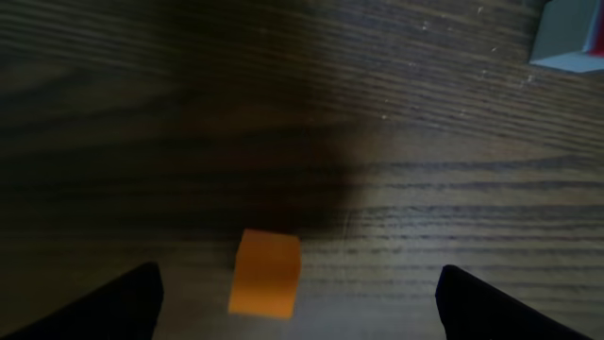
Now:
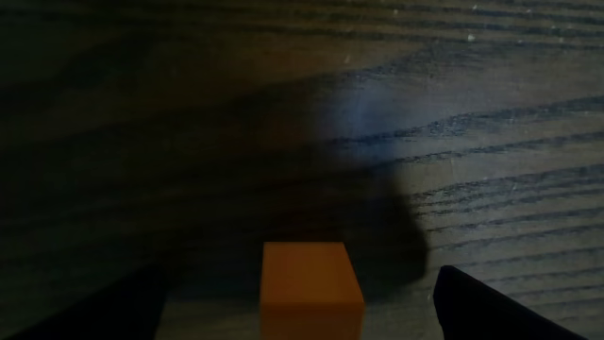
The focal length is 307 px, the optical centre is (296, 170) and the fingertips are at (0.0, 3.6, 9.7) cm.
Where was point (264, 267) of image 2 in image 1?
[243, 239]
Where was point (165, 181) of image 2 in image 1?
[187, 178]
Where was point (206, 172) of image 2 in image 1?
[213, 176]
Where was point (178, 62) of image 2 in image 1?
[209, 109]
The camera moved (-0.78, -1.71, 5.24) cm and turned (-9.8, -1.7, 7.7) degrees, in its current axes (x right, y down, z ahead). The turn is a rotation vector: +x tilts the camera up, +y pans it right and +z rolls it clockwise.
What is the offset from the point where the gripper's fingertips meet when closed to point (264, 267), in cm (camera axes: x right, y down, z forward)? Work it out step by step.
In image 1: (243, 239)
Lens distortion: small
Corrected for the turn = (243, 239) rotated by (9.8, 1.7, -7.7) degrees = (259, 191)
Shift in y = 191 - 267 = -76 px
Pixels from centre = 191 - 170 = 21 px
Depth = (focal length · move down - pixels from centre · move ahead) / shift = (307 · (-1.71) - 21 · 5.24) / (-76) = (-524.97 - 110.04) / (-76) = -635.01 / (-76) = 8.4 cm
Right of the camera = (x - centre x) · depth / focal length = (264 - 296) · 8.4 / 307 = -0.9 cm
Down from the camera = (y - centre y) · depth / focal length = (267 - 170) · 8.4 / 307 = 2.7 cm
Offset = (right, down, depth) - fingertips = (-0.9, 2.7, 8.4) - (0.0, 3.6, 9.7) = (-0.9, -0.9, -1.3) cm
If I closed now, would that point be between the fingertips? maybe
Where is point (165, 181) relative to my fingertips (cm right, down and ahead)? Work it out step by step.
In image 1: (187, 178)
Lens distortion: small
Corrected for the turn = (187, 178) rotated by (9.8, 1.7, -7.7) degrees = (195, 139)
Shift in y = 139 - 181 = -42 px
Pixels from centre = 139 - 170 = -31 px
Depth = (focal length · move down - pixels from centre · move ahead) / shift = (307 · (-1.71) - (-31) · 5.24) / (-42) = (-524.97 - (-162.44)) / (-42) = -362.53 / (-42) = 8.6 cm
Right of the camera = (x - centre x) · depth / focal length = (165 - 296) · 8.6 / 307 = -3.7 cm
Down from the camera = (y - centre y) · depth / focal length = (181 - 170) · 8.6 / 307 = 0.3 cm
Offset = (right, down, depth) - fingertips = (-3.7, 0.3, 8.6) - (0.0, 3.6, 9.7) = (-3.7, -3.3, -1.1) cm
If I closed now, would that point be between the fingertips? no
